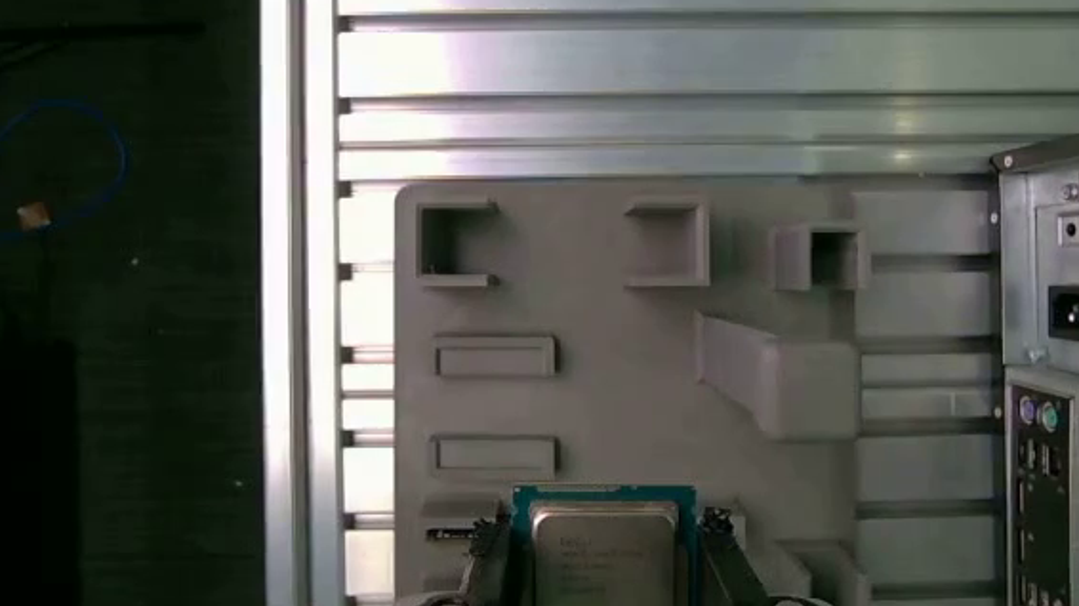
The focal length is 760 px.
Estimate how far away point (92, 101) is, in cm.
119.5
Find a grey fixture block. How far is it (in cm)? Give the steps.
Location: (753, 345)
Edge pixels: (765, 433), (783, 340)
Apparent size = √((783 - 765)² + (433 - 340)²) = 95 px
True size ≈ 2.8 cm
Distance = focal length × true size / apparent size = 760 × 2.8 / 95 = 22.4 cm
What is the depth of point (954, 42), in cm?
36.6
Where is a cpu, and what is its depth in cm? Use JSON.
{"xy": [607, 580], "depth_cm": 14.9}
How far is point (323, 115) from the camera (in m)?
0.36
